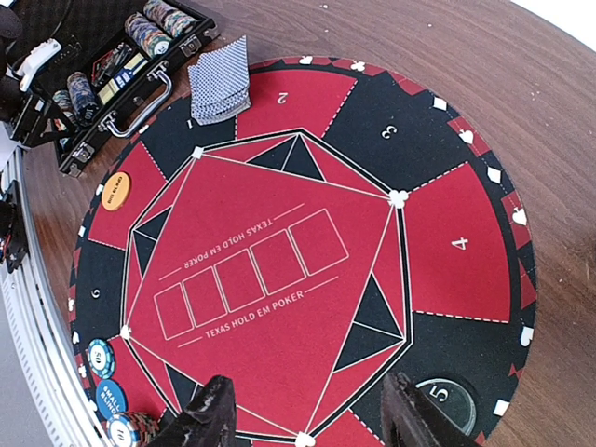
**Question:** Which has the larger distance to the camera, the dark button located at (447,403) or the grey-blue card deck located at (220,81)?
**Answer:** the grey-blue card deck

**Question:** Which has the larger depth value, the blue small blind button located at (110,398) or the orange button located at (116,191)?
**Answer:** the orange button

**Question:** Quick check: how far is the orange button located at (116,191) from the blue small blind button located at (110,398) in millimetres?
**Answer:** 234mm

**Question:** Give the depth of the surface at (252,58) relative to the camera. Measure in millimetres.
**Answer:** 345mm

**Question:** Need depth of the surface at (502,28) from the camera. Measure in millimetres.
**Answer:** 274mm

